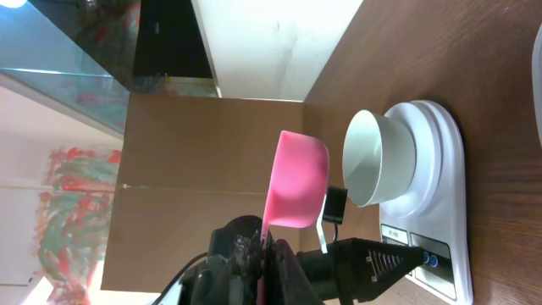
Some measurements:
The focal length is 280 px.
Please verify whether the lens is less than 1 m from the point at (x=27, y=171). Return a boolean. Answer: false
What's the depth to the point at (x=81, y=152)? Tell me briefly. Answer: 2.204 m or so.
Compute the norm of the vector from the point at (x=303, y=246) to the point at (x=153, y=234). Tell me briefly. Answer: Best guess: 0.601 m.
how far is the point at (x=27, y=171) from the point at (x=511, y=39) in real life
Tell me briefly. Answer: Somewhere around 2.898 m.
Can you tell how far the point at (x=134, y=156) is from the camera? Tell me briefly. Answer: 1.161 m from the camera.
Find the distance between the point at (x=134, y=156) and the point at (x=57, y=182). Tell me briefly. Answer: Somewhere around 1.513 m.
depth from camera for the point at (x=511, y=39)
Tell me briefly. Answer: It's 0.240 m away.
